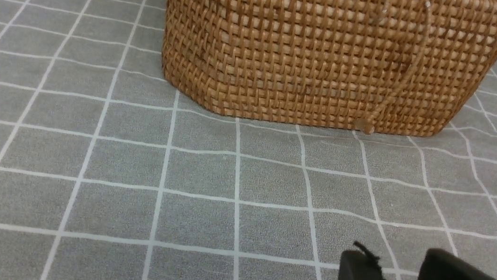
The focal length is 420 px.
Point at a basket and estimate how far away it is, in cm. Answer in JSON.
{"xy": [369, 64], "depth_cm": 30.6}
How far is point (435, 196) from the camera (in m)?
0.315
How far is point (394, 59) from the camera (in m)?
0.303
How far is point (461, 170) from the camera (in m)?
0.341
